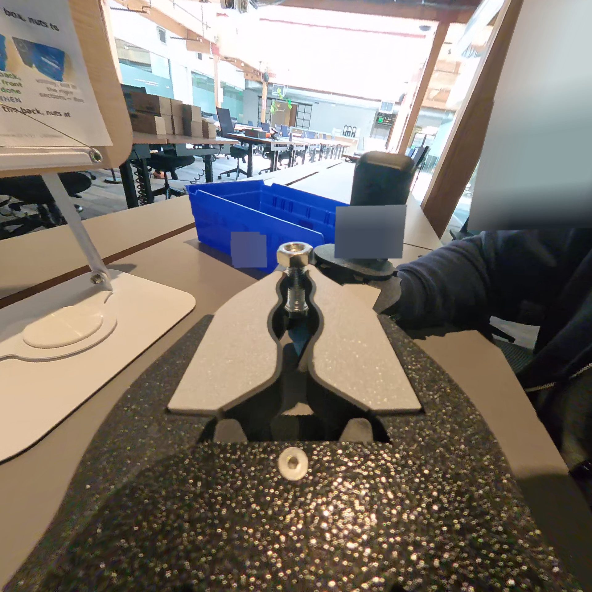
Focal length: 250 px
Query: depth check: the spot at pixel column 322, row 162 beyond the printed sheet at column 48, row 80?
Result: yes
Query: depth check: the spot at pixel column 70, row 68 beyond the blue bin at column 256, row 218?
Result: no
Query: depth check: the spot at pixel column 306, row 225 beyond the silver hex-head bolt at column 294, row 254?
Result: yes
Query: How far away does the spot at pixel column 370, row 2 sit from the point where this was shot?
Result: 4335 millimeters
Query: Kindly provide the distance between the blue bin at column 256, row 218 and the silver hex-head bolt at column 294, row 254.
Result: 278 millimeters
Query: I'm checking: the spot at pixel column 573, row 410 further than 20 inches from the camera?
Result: no
